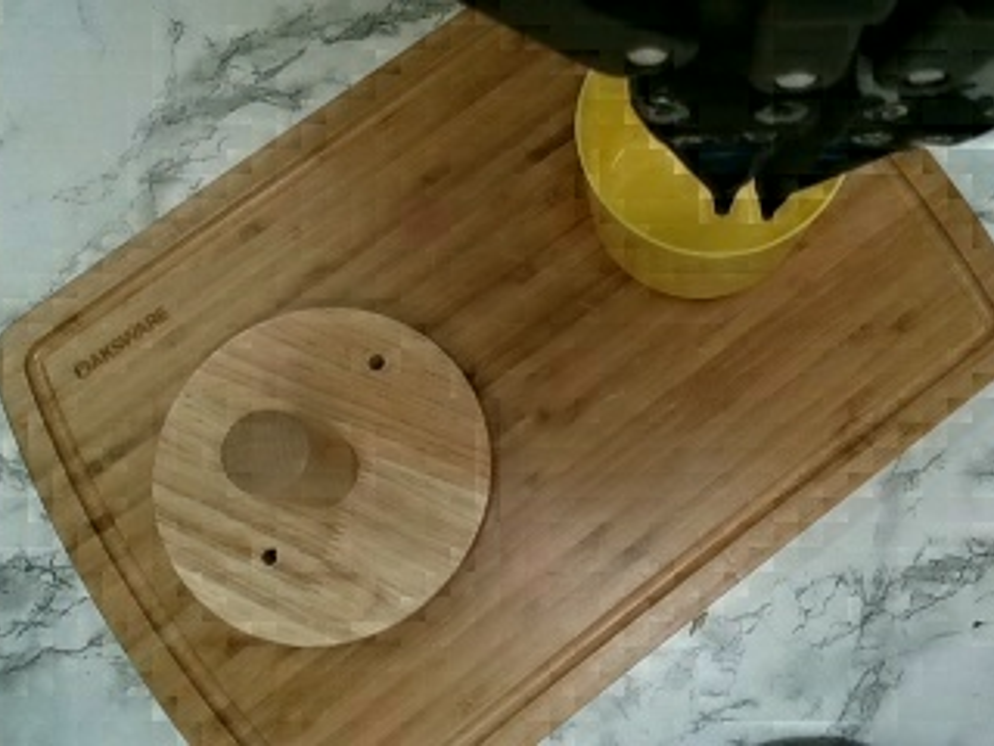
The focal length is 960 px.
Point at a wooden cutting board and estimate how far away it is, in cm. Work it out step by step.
Location: (697, 421)
Edge pixels: (324, 110), (681, 622)
Span in the image = sqrt((681 - 324)^2 + (622 - 110)^2) = 624 px
Real span ≈ 29.8 cm
Distance from the camera = focal length * real span / span in the image = 960 * 29.8 / 624 = 45.8 cm
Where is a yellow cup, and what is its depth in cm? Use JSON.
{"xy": [697, 256], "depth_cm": 38.1}
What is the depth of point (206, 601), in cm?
39.4
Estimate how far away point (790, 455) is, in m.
0.430
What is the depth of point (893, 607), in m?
0.427
